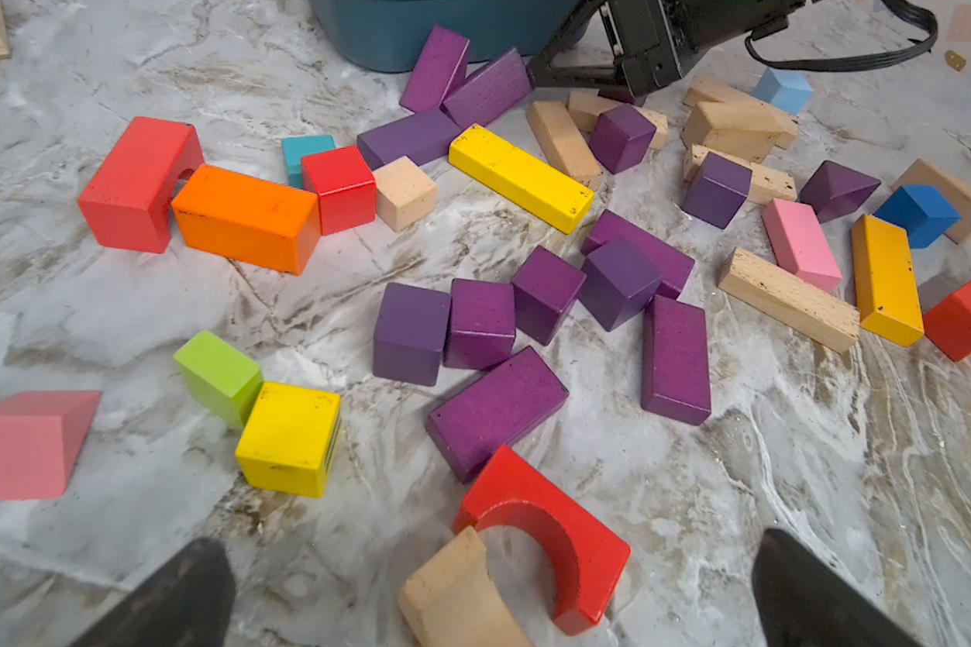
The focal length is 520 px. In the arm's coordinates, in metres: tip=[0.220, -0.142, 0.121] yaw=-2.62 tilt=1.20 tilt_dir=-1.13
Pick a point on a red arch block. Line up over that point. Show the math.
Red arch block: pixel (514, 500)
Going straight down, the gripper lands at: (437, 639)
Offset right in the image ≈ 0.023 m
Offset up in the image ≈ 0.038 m
Image right, in the arm's axes = (cos(yaw), sin(yaw)) = (cos(-2.62), sin(-2.62)) = (-0.867, -0.498)
Image up, in the arm's axes = (-sin(yaw), cos(yaw)) = (0.498, -0.867)
Move = offset right × image right + offset up × image up = 0.023 × (-0.867, -0.498) + 0.038 × (0.498, -0.867) = (-0.001, -0.044) m
Goal = tip + move = (0.220, -0.142) + (-0.001, -0.044) = (0.219, -0.186) m
Distance to move = √((-0.001)² + (-0.044)²) = 0.044 m
Lined up to begin with (within 0.02 m)? 0.044 ≥ 0.02, so no
